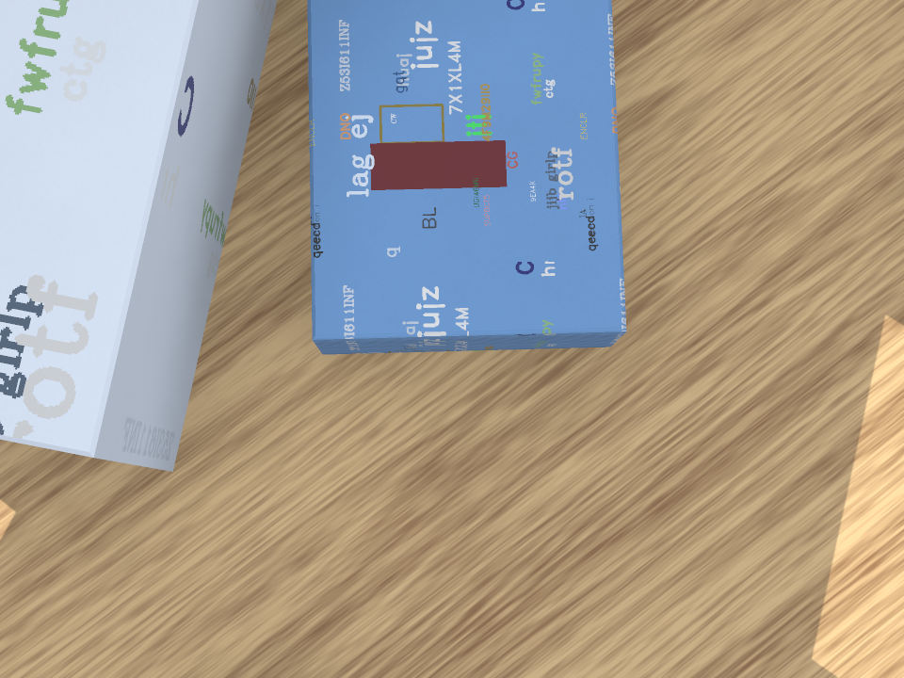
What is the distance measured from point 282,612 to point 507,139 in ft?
0.376

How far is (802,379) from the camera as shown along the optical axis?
0.307 metres

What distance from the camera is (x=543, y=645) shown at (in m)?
0.298

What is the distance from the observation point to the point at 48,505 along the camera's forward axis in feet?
0.988

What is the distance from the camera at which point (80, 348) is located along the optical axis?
0.234m

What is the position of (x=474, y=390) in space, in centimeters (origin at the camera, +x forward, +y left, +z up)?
(30.6, -0.5, -1.2)

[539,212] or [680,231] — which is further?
[680,231]

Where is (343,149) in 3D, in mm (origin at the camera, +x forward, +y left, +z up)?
(285, 23, 40)

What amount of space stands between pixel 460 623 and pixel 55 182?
5.15 inches

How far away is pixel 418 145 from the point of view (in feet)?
0.935

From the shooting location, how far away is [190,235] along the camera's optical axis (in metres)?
0.274

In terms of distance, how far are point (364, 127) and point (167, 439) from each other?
79mm

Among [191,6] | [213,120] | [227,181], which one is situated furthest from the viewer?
[227,181]

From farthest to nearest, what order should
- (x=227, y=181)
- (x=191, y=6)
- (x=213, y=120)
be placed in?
(x=227, y=181) > (x=213, y=120) > (x=191, y=6)

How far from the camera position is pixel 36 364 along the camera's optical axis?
233mm

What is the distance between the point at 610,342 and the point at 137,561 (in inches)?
4.55

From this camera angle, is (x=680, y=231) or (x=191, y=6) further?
(x=680, y=231)

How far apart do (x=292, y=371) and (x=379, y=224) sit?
1.74 inches

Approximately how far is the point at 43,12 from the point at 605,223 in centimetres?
11.8

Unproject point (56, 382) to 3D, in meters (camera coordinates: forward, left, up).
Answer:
(0.233, 0.068, -0.008)

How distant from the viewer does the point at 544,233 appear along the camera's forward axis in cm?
28.3

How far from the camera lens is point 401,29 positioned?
0.288 m
